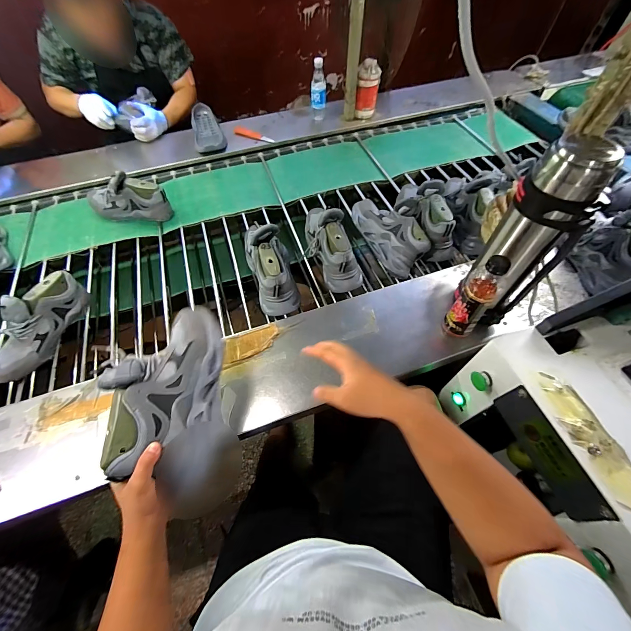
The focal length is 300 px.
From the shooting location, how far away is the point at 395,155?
121.5 centimetres

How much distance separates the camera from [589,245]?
81.4cm

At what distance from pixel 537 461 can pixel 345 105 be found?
1.38 meters

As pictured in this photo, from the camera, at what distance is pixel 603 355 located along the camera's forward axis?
0.55m

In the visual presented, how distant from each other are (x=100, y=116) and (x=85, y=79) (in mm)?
257

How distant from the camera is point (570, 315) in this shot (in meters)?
0.55

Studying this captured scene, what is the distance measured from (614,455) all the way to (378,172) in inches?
41.28

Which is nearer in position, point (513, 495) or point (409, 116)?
point (513, 495)

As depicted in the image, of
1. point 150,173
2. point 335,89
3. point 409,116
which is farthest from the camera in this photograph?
point 335,89

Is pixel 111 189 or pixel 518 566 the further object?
pixel 111 189

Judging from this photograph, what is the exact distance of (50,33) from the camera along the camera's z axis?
1094mm

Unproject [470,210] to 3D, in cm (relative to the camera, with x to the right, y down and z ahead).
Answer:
(45.0, -30.6, 87.7)

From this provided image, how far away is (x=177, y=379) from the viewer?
0.48m

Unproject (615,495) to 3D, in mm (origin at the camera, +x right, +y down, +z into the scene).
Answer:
(433, 260, 437)

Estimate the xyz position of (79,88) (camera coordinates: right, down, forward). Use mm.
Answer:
(-968, -930, 1238)

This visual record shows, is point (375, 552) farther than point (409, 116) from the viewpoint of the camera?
No

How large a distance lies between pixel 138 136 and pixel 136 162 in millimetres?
95

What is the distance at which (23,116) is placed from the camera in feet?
4.20

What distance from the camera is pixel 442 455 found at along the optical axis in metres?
0.36

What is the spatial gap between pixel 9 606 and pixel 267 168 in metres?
1.35

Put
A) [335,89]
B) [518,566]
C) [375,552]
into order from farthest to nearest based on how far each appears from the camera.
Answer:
1. [335,89]
2. [375,552]
3. [518,566]

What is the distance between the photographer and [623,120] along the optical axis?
1.14 metres

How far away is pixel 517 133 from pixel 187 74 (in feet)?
4.72
